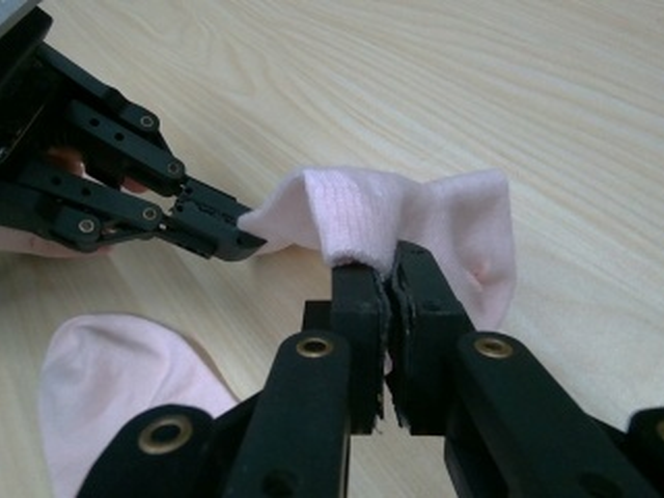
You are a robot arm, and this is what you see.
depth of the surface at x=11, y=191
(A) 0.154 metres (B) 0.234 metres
A
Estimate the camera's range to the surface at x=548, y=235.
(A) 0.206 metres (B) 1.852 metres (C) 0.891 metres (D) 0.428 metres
A
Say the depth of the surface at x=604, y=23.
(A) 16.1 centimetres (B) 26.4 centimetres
B
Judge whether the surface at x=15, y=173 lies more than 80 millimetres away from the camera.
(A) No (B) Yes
B
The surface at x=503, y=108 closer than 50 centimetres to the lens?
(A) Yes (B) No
A
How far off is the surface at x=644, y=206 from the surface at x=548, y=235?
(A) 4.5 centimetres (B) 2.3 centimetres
A
